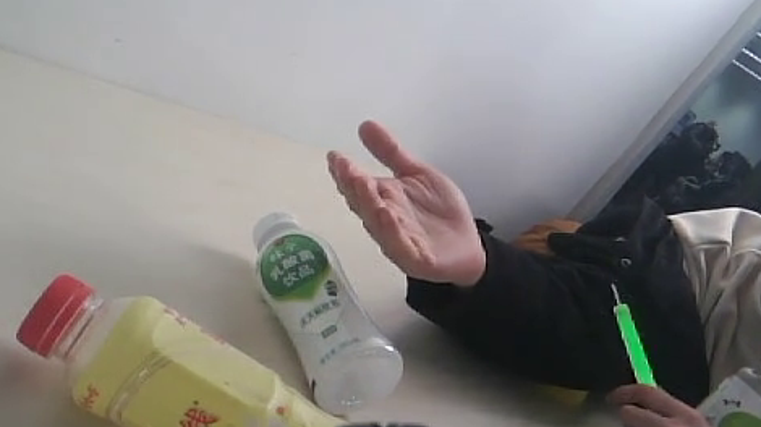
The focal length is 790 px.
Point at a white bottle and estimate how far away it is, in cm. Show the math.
Position in the image: (355, 369)
Opposite edges: (285, 326), (353, 292)
Size in the image = √((353 − 285)² + (326 − 292)²) = 76 px
Physical size ≈ 5.4 cm
Depth = focal length × physical size ÷ size in the image = 790 × 5.4 ÷ 76 = 56.1 cm
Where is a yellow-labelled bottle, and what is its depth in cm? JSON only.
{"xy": [149, 371], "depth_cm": 38.6}
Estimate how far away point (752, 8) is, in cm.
146.8
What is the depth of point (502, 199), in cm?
140.6
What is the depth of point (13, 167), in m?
0.56
